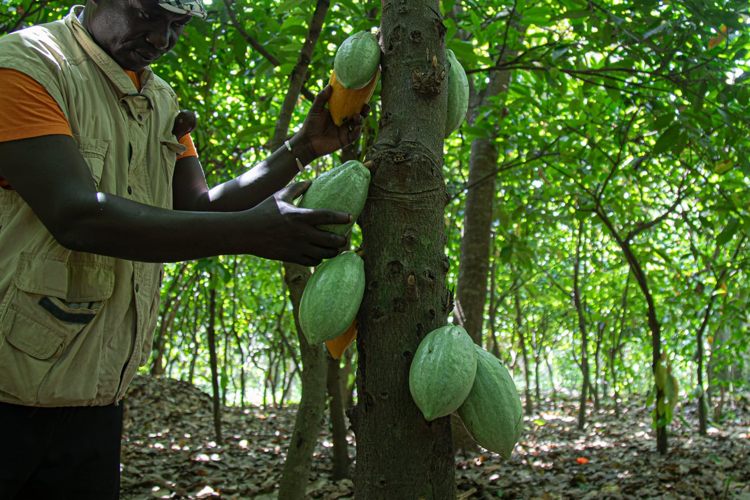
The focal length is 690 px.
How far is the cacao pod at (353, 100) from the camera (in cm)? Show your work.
Endpoints: (334, 73), (335, 124)
True span ≈ 9.2 cm
Span in the image = √((335 − 334)² + (124 − 73)²) = 51 px
Depth = focal length × true span ÷ span in the image = 690 × 9.2 ÷ 51 = 124.5 cm
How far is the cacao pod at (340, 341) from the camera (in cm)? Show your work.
Endpoints: (325, 346), (356, 321)
True span ≈ 5.8 cm
Span in the image = √((356 − 325)² + (346 − 321)²) = 40 px
Depth = focal length × true span ÷ span in the image = 690 × 5.8 ÷ 40 = 100.0 cm
